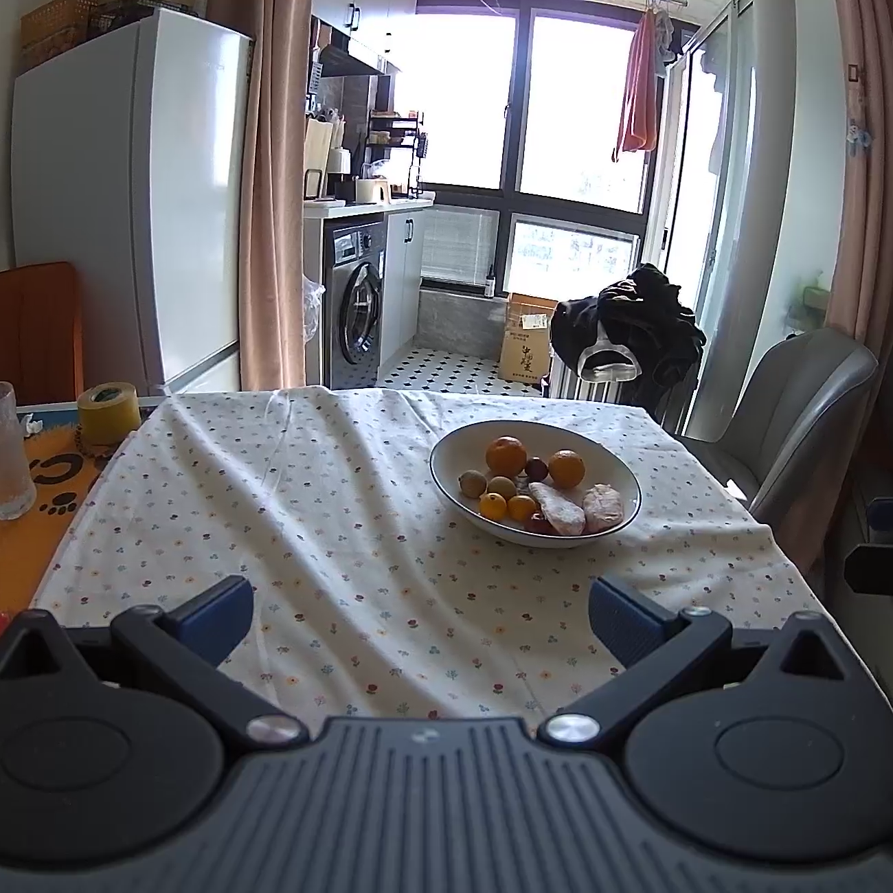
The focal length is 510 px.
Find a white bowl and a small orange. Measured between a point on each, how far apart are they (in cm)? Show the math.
White bowl: pixel (461, 450), depth ≈ 52.2 cm
Small orange: pixel (506, 457), depth ≈ 50.8 cm
Gap in the image plane ≈ 4.5 cm
Depth gap = 52.2 − 50.8 = 1.4 cm
Total distance = √(gap in the image plane² + depth gap²) = √(4.5² + 1.4²) = 4.7 cm
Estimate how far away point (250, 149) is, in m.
1.076
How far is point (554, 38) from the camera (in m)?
2.059
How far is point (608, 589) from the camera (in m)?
0.127
